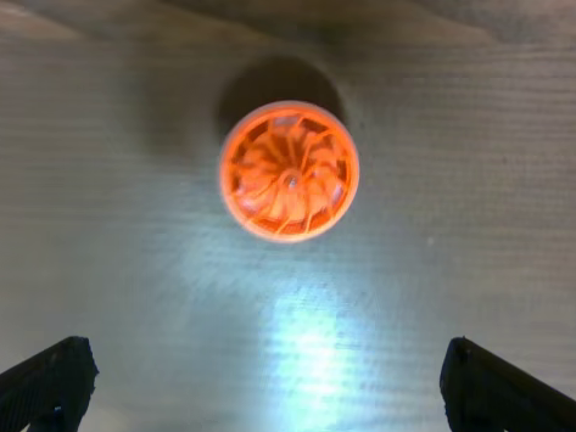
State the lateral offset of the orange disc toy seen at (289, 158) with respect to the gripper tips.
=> right by 1.1 cm
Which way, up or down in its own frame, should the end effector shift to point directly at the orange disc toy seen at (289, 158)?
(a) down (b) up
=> b
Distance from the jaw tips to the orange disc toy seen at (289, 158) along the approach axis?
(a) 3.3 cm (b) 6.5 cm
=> b
